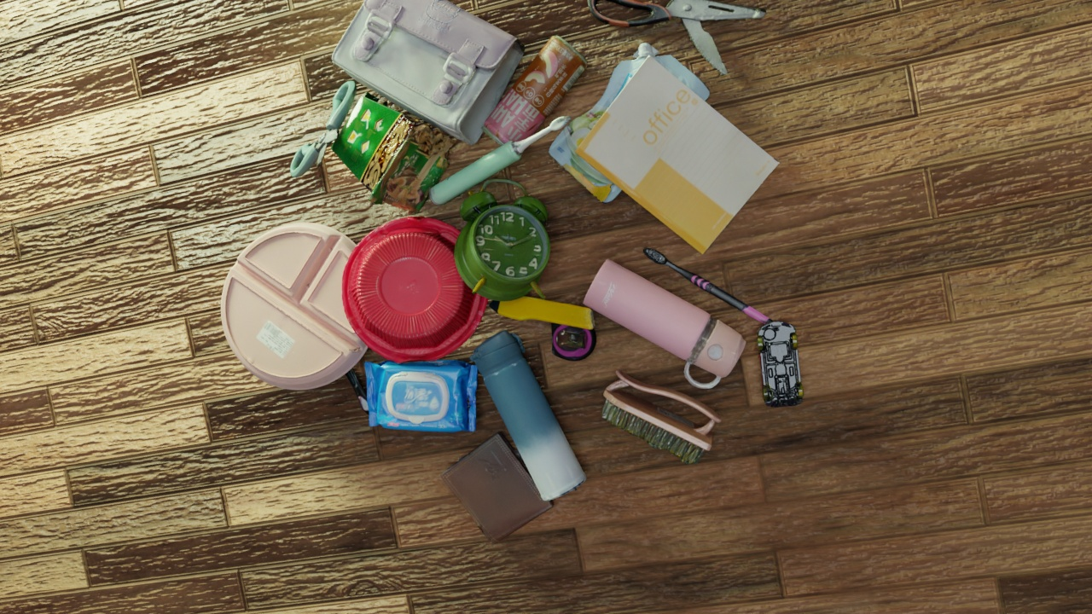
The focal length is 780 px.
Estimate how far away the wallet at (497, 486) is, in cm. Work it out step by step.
Opposite edges: (469, 452), (522, 526)
Real size parallel to the image plane ≈ 12.1 cm
Size in pixels = √((522 - 469)² + (526 - 452)²) = 91 px
Distance from the camera = focal length · real size / size in pixels = 780 · 12.1 / 91 = 103.7 cm
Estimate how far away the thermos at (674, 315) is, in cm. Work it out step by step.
Opposite edges: (591, 281), (733, 369)
Real size parallel to the image plane ≈ 20.6 cm
Size in pixels = √((733 - 591)² + (369 - 281)²) = 167 px
Distance from the camera = focal length · real size / size in pixels = 780 · 20.6 / 167 = 96.2 cm
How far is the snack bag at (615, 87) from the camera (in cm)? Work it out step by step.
Opposite edges: (680, 62), (573, 177)
Real size parallel to the image plane ≈ 19.5 cm
Size in pixels = √((680 - 573)² + (177 - 62)²) = 157 px
Distance from the camera = focal length · real size / size in pixels = 780 · 19.5 / 157 = 96.9 cm
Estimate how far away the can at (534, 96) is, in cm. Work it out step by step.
Opposite edges: (573, 46), (497, 142)
Real size parallel to the image plane ≈ 15.3 cm
Size in pixels = √((573 - 497)² + (142 - 46)²) = 122 px
Distance from the camera = focal length · real size / size in pixels = 780 · 15.3 / 122 = 97.8 cm
